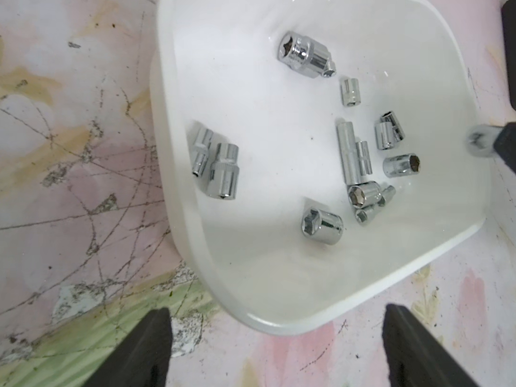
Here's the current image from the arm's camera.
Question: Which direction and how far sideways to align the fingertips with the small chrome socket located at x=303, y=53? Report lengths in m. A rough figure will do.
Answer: 0.02 m to the right

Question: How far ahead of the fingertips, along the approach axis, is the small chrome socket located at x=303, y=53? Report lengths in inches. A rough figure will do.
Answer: 7 in

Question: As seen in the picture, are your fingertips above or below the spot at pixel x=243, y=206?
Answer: below

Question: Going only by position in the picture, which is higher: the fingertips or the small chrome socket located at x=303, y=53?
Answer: the small chrome socket located at x=303, y=53

